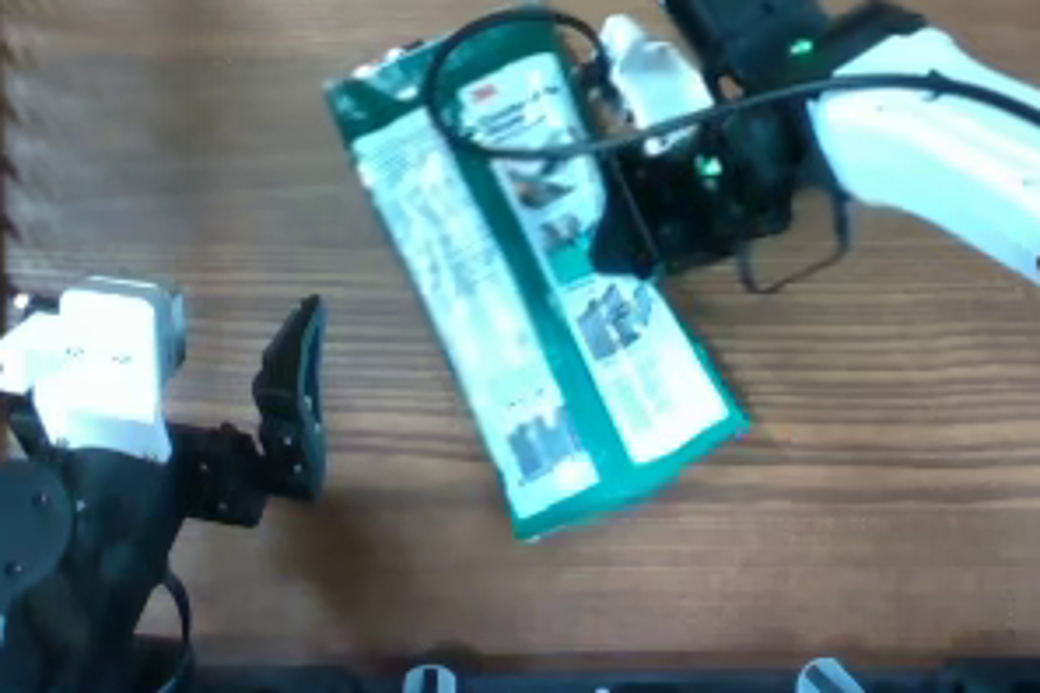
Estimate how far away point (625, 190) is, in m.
0.799
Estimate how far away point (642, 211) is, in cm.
79.8
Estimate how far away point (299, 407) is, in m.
0.671
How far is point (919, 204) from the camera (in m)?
0.623
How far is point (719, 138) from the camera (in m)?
0.786
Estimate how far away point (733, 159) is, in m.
0.772
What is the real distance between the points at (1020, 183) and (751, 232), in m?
0.308
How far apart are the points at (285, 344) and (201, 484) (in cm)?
6.8
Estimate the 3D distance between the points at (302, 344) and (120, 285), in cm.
11.0
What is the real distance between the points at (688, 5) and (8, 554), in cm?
38.6
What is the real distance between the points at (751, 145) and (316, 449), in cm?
23.3
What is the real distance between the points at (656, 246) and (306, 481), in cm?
20.8
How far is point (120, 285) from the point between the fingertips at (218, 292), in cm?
4.8
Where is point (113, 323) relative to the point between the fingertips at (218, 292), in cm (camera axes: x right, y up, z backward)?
-5.0, -1.5, -0.4
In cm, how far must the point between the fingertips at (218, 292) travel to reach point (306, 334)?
6.2
